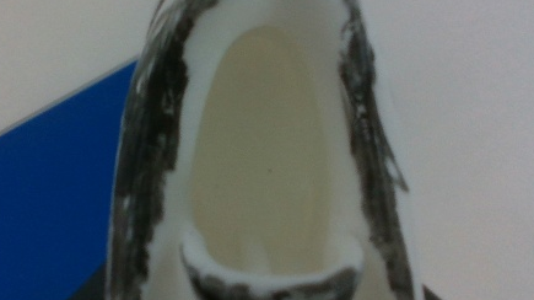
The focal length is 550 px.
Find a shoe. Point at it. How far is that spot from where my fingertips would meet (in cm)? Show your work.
Where the fingertips would meet: at (247, 298), depth ≈ 11.9 cm
Shoe: at (262, 282), depth ≈ 8.5 cm
Forward = object depth − fingertip depth = 8.5 − 11.9 = -3.4 cm
Right of the fingertips ≈ 0.0 cm
Down from the fingertips ≈ -1.2 cm
Total distance = √(forward² + right² + down²) = √((-3.4)² + 0.0² + (-1.2)²) = 3.6 cm
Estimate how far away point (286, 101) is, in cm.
17.5
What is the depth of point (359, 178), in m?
0.16
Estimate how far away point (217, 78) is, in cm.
18.3
